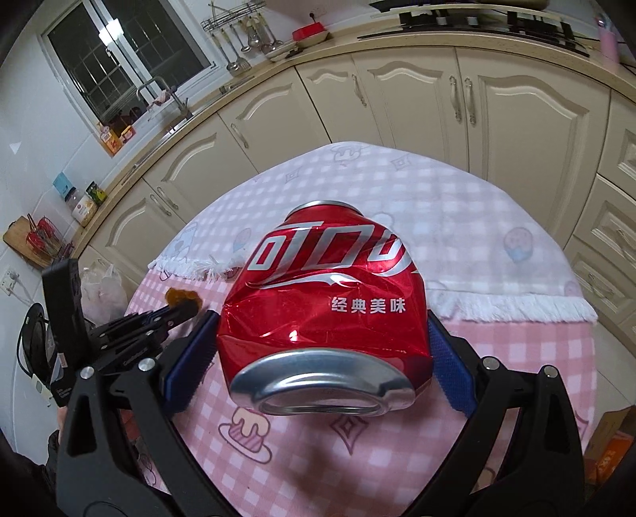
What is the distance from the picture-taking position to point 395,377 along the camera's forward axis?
0.237 feet

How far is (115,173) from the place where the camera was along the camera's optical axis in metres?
1.112

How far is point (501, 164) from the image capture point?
0.536 meters

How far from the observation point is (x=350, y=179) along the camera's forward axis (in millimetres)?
260

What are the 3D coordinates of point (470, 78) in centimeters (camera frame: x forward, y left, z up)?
(41.8, -37.7, 41.5)

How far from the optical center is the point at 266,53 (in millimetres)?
1246

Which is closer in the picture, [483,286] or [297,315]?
[297,315]

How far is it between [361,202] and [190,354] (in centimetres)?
19.6

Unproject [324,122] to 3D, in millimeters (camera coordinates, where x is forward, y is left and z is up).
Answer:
(1153, -26, 630)

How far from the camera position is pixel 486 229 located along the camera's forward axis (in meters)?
0.159

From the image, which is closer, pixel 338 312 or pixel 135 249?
pixel 338 312

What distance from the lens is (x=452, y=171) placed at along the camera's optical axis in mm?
210

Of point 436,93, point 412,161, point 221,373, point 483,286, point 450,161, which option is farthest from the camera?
point 450,161

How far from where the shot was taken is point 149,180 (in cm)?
84.2

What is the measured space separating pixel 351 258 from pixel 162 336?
0.169 m

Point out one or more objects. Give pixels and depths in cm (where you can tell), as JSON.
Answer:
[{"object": "plastic bag", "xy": [101, 286]}, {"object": "peel", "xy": [181, 296], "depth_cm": 21.6}, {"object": "crushed red cola can", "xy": [326, 294], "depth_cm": 9.9}]

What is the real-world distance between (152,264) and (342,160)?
0.346 meters

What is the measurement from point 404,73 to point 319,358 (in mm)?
792
